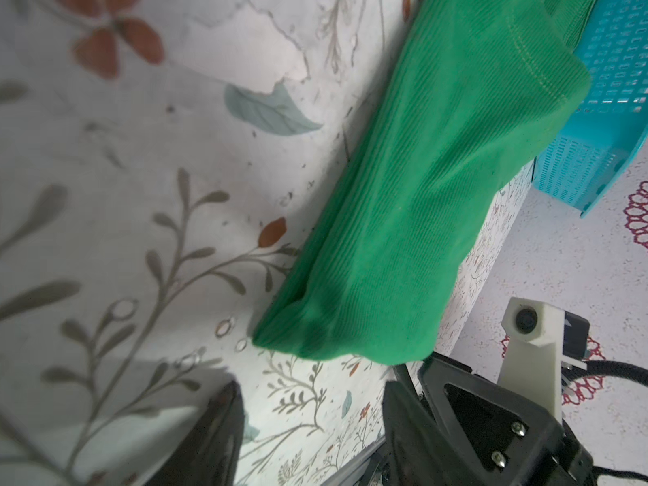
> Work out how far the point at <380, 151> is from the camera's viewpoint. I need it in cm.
From the viewpoint of this photo, the point at <380, 151> is 9.6 cm away.
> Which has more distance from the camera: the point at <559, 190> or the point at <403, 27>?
In terms of distance to the camera, between the point at <403, 27> and the point at <559, 190> the larger belongs to the point at <559, 190>.
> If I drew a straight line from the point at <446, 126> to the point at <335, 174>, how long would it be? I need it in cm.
In the real scene, the point at <446, 126> and the point at <335, 174> are separated by 5.9 cm, point to point.
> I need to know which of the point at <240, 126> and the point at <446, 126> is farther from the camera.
Of the point at <240, 126> and the point at <446, 126>, the more remote from the camera is the point at <446, 126>.
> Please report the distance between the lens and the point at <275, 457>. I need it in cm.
The camera's distance to the point at <275, 457> comes out to 13.5 cm.
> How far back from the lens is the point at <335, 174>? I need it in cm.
From where the picture was taken, the point at <335, 174> is about 9.3 cm away.
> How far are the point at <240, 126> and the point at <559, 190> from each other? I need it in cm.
The point at <240, 126> and the point at <559, 190> sit about 68.8 cm from each other.
